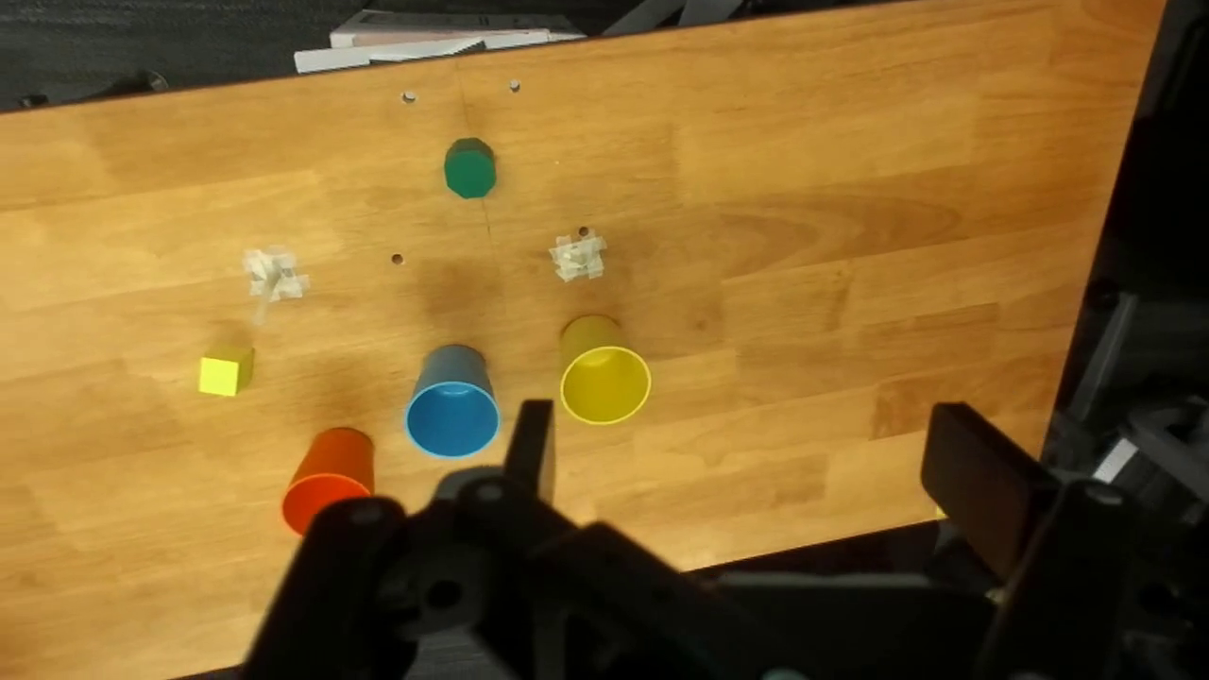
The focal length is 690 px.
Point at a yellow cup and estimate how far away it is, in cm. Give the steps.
Location: (606, 374)
Endpoints: (605, 316), (605, 423)
Size in the image = 423 - 316 = 107 px
True size: about 9.5 cm
Depth = focal length * true size / size in the image = 690 * 9.5 / 107 = 61.3 cm
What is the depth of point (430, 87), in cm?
52.6
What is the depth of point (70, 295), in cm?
55.4
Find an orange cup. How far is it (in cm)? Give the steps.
Location: (333, 478)
Endpoints: (281, 501), (372, 448)
Size in the image = sqrt((372 - 281)^2 + (501 - 448)^2) = 105 px
True size: about 8.9 cm
Depth = focal length * true size / size in the image = 690 * 8.9 / 105 = 58.5 cm
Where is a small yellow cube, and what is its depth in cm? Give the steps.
Location: (224, 379)
Endpoints: (223, 394), (228, 346)
Size in the image = sqrt((228 - 223)^2 + (394 - 346)^2) = 48 px
True size: about 4.1 cm
Depth = focal length * true size / size in the image = 690 * 4.1 / 48 = 58.9 cm
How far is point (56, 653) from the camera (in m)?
0.728
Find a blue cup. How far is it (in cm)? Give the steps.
Location: (451, 418)
Endpoints: (438, 456), (478, 352)
Size in the image = sqrt((478 - 438)^2 + (456 - 352)^2) = 111 px
True size: about 9.7 cm
Depth = focal length * true size / size in the image = 690 * 9.7 / 111 = 60.3 cm
